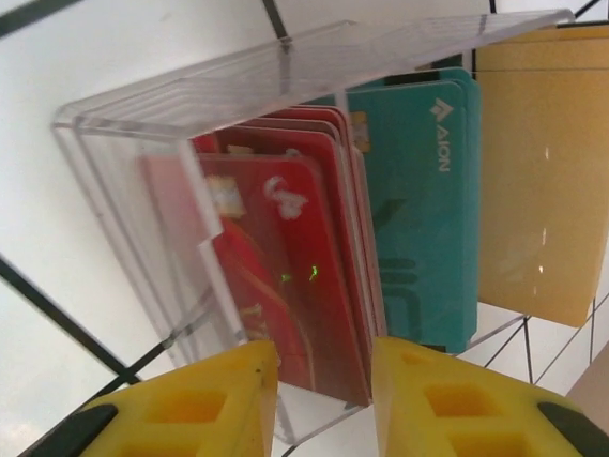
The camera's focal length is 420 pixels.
What's the left-right and up-down distance between where the gripper is pointing and the AION card located at (423,212)?
Answer: right by 2.6 centimeters and up by 2.1 centimeters
how much sideways and how much vertical for the gripper to target the yellow card located at (551,180)
Answer: right by 6.5 centimeters and up by 2.5 centimeters
If the end effector travels 2 centimeters straight along where it's pointed, does it stop short of the yellow card located at (551,180)? True or false?
Answer: true
